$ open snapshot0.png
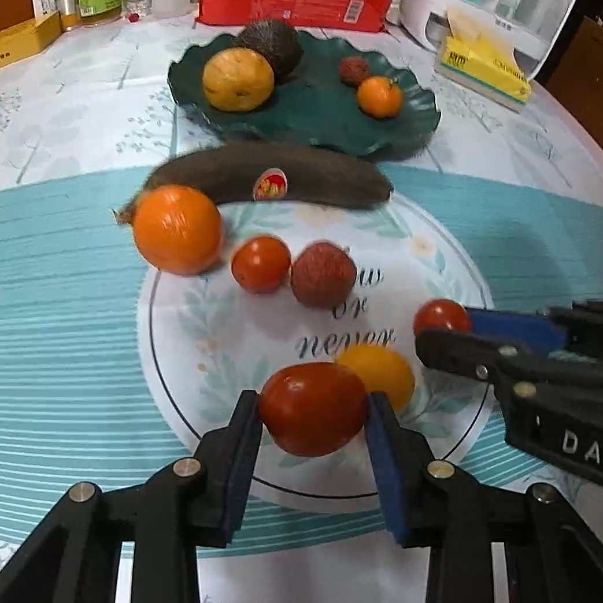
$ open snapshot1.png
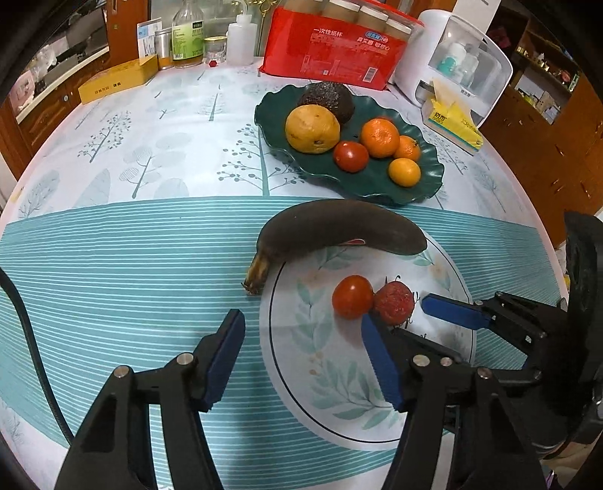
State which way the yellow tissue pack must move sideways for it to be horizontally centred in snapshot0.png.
left
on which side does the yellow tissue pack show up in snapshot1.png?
right
